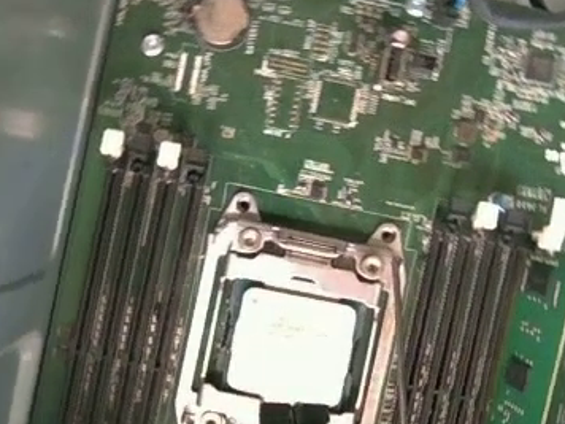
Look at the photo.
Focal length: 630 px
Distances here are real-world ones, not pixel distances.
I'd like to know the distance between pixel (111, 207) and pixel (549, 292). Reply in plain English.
~6.3 inches
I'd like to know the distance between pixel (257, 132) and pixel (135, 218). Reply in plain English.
~2.2 inches
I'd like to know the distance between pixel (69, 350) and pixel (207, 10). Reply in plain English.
~5.4 inches
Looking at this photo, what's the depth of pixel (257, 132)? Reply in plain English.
9.3 inches or so.
